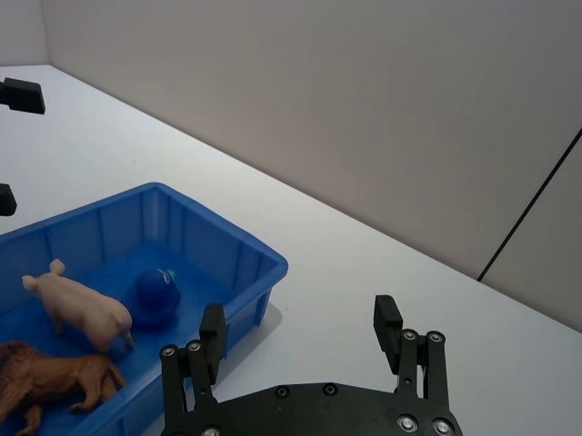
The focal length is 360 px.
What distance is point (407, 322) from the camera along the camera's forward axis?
386 mm

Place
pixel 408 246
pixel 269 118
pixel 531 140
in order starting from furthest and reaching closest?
pixel 269 118
pixel 408 246
pixel 531 140

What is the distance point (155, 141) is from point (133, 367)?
1.442ft

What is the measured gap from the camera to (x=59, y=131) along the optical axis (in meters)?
0.580

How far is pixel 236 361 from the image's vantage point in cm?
30.6

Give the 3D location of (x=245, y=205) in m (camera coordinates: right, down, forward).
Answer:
(-0.063, -0.018, 0.513)

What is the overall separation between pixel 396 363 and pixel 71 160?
0.537 m

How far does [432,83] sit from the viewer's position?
0.426 meters

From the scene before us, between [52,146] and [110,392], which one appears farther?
[52,146]

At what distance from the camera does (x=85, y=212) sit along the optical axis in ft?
1.030

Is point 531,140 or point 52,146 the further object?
point 52,146

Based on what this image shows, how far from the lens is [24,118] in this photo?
1.937ft

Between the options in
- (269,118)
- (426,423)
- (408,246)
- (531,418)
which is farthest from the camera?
(269,118)

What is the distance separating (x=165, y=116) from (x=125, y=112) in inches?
3.25

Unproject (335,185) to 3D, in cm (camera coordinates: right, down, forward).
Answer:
(7.0, -5.0, 55.1)

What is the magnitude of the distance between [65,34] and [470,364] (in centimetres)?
95.4

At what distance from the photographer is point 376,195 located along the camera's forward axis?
1.708 ft

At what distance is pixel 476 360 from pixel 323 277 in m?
0.178

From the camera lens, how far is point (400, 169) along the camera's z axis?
0.487m

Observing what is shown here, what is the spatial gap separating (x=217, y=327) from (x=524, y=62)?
0.411 meters

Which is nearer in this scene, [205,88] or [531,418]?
[531,418]

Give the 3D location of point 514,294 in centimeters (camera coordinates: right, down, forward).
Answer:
(29.5, 10.0, 46.6)

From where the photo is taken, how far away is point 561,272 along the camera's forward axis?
1.399 ft
